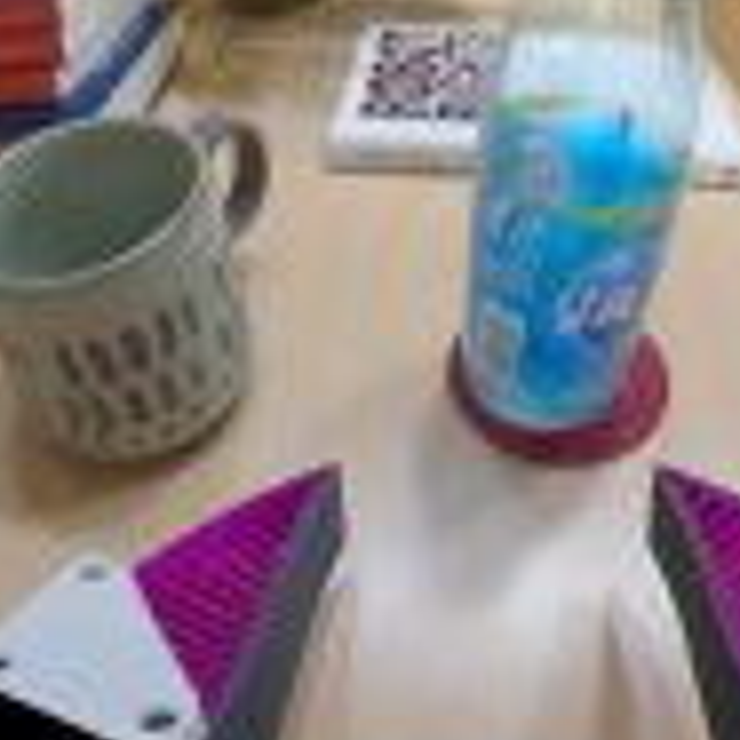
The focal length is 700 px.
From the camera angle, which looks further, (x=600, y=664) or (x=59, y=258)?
(x=59, y=258)

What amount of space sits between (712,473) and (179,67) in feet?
1.405

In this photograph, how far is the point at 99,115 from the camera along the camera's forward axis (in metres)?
0.333

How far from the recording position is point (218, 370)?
0.785 ft

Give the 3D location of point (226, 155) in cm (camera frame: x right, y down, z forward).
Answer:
(-8.5, -11.9, 38.2)

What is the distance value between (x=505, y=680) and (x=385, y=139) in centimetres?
26.9

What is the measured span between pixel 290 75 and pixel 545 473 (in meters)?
0.329

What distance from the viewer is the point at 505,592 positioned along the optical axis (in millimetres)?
214

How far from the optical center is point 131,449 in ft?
0.762

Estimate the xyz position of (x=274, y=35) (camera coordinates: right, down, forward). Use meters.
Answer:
(-0.081, -0.250, 0.487)

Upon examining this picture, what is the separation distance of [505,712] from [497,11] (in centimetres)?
51.5

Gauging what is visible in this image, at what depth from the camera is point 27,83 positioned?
32.7 centimetres

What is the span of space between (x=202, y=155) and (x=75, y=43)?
0.616 ft

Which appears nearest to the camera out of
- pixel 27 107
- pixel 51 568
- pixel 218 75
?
pixel 51 568

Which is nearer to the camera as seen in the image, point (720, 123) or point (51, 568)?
point (51, 568)

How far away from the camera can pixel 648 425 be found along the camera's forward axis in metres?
0.249

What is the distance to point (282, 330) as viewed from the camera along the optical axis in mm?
291

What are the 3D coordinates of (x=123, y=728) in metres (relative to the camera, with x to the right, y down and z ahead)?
(-0.035, 0.051, 0.081)

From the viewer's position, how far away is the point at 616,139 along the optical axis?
0.513ft

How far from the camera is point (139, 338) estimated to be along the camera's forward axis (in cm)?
20.4

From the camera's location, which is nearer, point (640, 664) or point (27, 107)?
point (640, 664)

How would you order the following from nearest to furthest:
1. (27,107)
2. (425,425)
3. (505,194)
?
(505,194), (425,425), (27,107)

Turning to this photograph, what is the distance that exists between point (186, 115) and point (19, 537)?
287 millimetres
